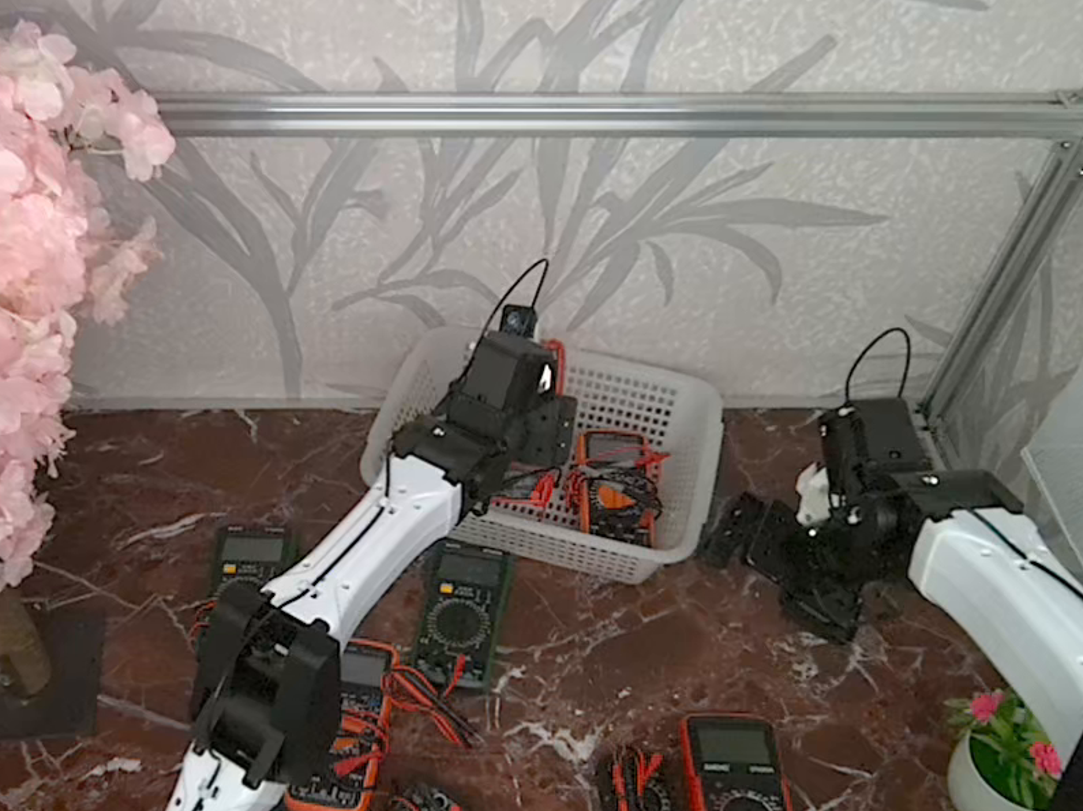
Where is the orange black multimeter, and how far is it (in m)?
(614, 490), 1.078 m
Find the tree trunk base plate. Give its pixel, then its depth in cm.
(66, 706), 96.5 cm
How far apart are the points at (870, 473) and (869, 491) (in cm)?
3.1
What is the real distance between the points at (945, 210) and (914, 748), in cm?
56.7
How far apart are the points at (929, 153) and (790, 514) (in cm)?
46.8
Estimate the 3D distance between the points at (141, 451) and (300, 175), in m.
0.383
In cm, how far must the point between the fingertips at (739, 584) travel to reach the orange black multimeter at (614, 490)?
20.8
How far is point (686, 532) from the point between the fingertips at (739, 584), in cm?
9.7
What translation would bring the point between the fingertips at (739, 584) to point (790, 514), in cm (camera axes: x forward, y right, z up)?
-8.5, 1.4, 6.5
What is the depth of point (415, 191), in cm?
105.1
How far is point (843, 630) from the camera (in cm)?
83.2
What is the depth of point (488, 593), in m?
1.031
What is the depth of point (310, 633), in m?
0.668
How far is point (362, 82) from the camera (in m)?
0.961
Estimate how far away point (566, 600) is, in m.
1.058
